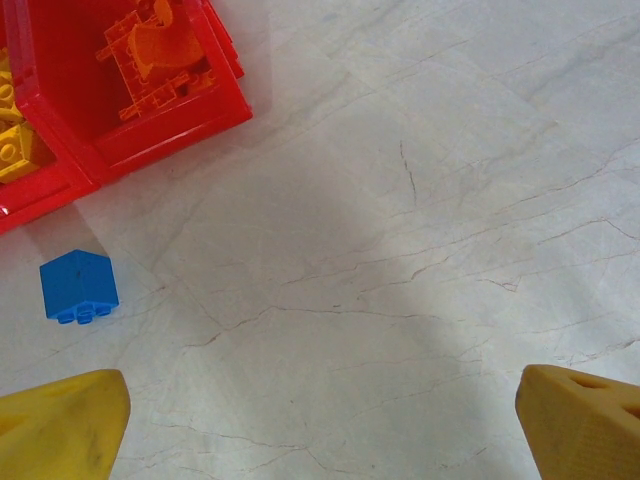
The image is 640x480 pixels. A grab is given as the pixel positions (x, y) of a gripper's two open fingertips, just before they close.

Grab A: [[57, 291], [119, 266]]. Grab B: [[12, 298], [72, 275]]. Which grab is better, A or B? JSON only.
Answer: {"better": "A", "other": "finger_hits_object"}

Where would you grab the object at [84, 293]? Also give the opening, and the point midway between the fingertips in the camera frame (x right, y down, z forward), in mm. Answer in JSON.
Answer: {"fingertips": [[50, 340], [136, 265]], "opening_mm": 84, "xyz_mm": [-159, 44, 279]}

